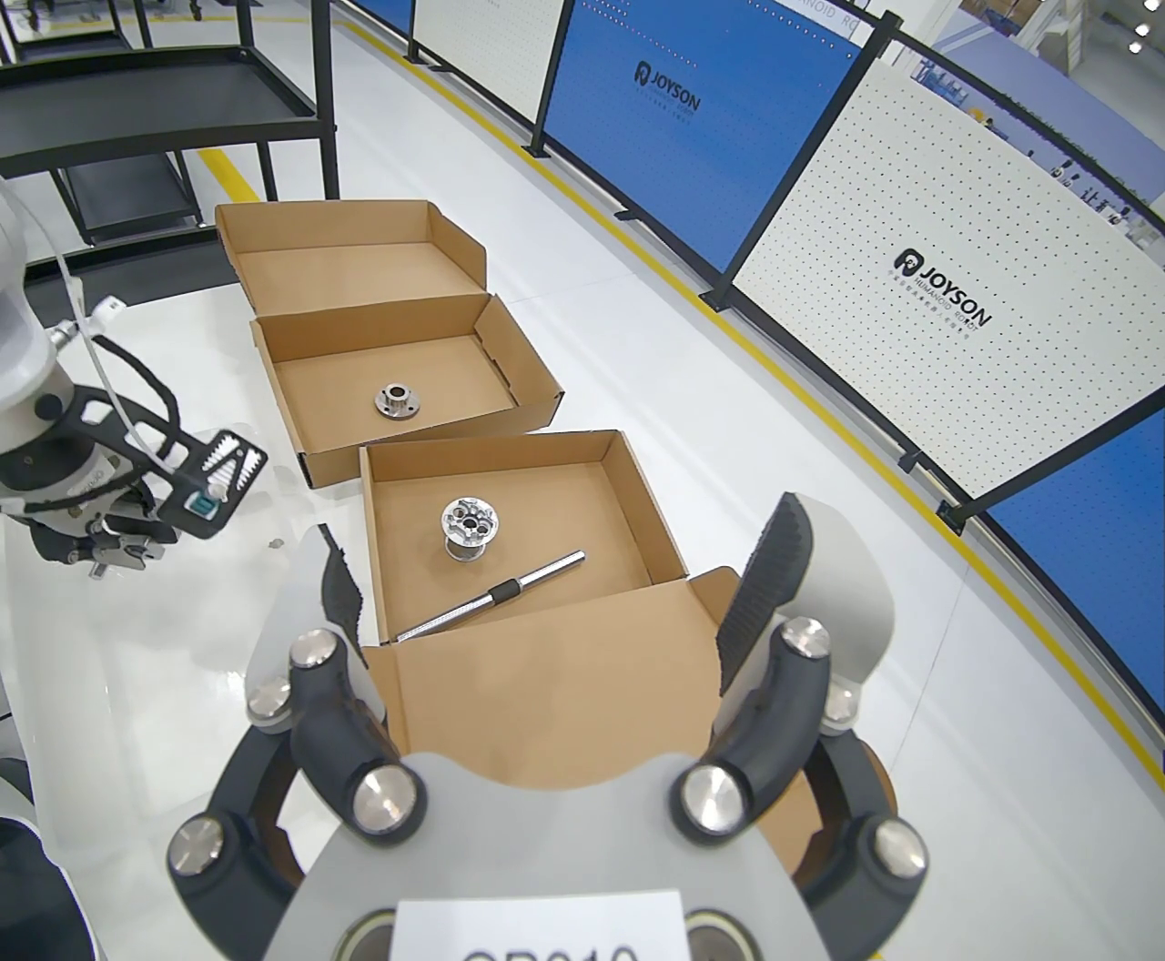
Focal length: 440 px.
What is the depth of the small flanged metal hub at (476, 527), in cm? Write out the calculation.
Physical size ≈ 5.4 cm
Endpoints: (444, 533), (498, 524)
Size in pixels = sqrt((498 - 444)^2 + (533 - 524)^2) = 55 px
Distance = focal length * physical size / size in pixels = 440 * 5.4 / 55 = 43.2 cm
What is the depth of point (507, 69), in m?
2.16
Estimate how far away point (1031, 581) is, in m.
1.52
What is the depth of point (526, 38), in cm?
203.8
